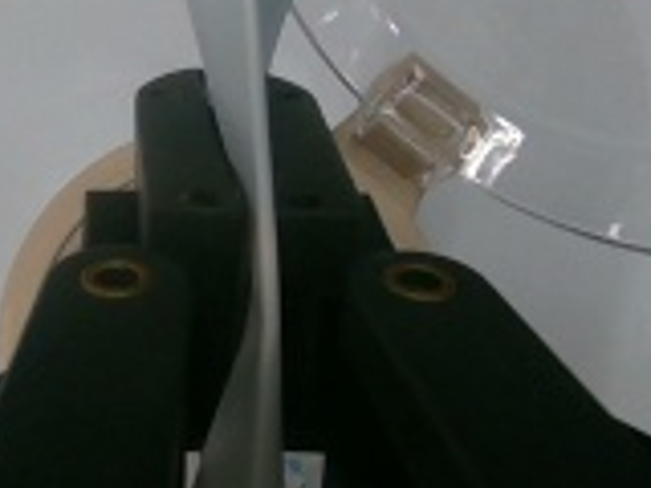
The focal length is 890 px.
Of the point at column 63, row 408 and the point at column 213, row 136, the one sitting further away is the point at column 213, row 136.
Between the point at column 30, row 420 and the point at column 278, row 286, the one more in the foreground is the point at column 30, row 420.
The depth of the point at column 168, row 185 is 9.0 cm.
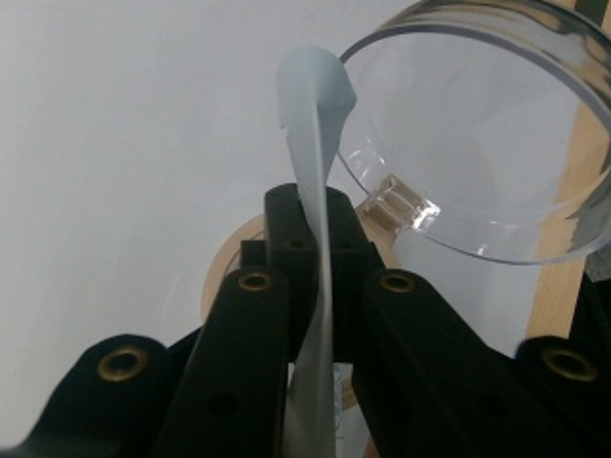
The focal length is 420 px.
Between the point at column 472, row 300 and the point at column 413, row 296, the one more in the foreground is the point at column 413, row 296.
The depth of the point at column 39, row 25 is 26.5 cm.
